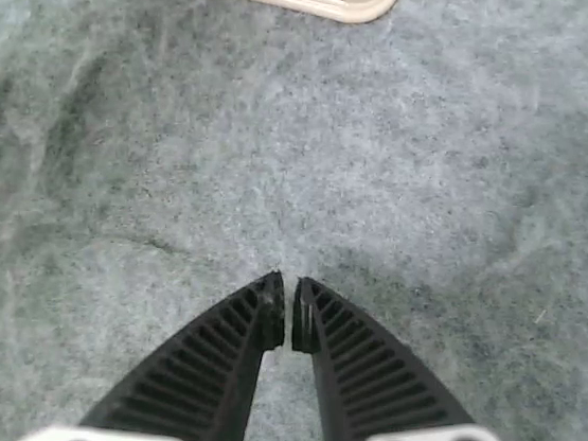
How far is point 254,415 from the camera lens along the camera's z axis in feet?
0.489

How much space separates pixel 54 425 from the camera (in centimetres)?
15.3

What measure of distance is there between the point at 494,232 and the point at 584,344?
0.042 m

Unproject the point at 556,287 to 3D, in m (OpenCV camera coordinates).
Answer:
(0.083, 0.021, 0.152)

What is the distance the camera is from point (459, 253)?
15.7cm

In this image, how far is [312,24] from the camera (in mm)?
185

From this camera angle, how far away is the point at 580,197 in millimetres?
159

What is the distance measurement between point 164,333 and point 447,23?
5.95 inches

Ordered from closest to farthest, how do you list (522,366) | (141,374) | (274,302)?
(141,374) → (274,302) → (522,366)

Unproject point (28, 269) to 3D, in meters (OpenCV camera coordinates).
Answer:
(-0.091, 0.017, 0.167)

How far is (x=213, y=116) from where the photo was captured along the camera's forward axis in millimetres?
179

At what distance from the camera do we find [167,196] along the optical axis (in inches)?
6.77

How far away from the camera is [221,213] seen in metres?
0.168

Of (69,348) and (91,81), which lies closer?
(69,348)

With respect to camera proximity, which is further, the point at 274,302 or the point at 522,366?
the point at 522,366

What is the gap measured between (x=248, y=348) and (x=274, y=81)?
4.29 inches

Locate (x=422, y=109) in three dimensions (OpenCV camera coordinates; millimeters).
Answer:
(46, -40, 173)

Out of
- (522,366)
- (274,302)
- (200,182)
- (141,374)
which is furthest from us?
(200,182)

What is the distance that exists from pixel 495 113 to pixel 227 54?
102 mm

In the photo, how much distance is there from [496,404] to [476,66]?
0.116 meters

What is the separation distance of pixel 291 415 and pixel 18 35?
18.0cm

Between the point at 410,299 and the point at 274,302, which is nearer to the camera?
the point at 274,302

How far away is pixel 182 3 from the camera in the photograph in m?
0.193
